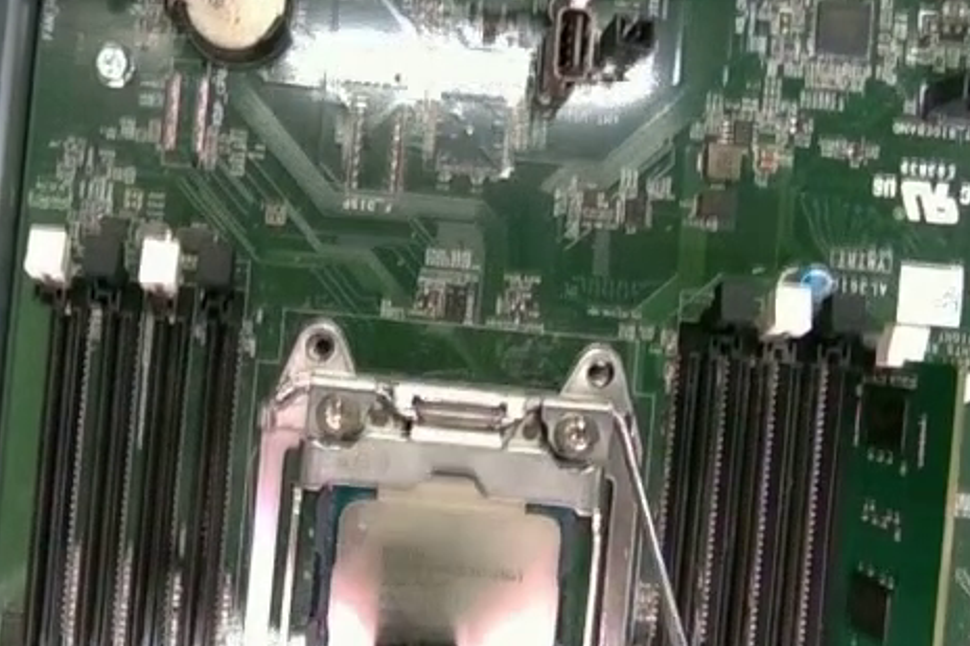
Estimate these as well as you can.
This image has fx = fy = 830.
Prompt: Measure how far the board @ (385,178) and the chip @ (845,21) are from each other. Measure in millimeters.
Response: roughly 100 millimeters

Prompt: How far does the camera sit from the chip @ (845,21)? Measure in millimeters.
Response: 169 millimeters from the camera.

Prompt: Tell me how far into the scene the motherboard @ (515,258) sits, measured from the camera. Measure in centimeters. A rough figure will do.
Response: Close to 17 centimeters.

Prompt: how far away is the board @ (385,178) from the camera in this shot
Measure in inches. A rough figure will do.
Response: Maybe 7 inches.

